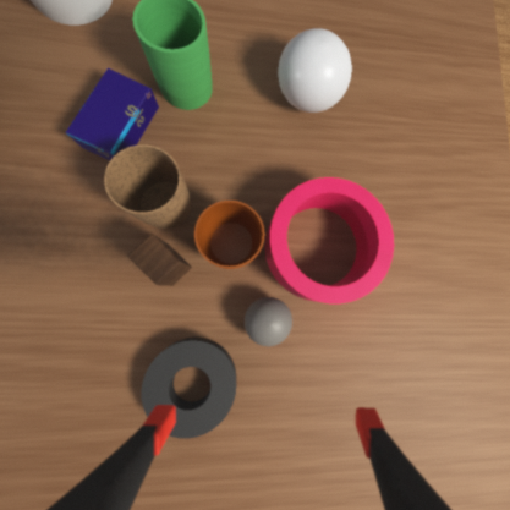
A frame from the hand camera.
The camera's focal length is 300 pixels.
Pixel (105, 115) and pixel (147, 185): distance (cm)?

6.3

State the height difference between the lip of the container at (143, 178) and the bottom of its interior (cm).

6.4

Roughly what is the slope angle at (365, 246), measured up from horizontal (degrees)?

90

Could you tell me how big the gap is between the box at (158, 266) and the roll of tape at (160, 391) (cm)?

4.6

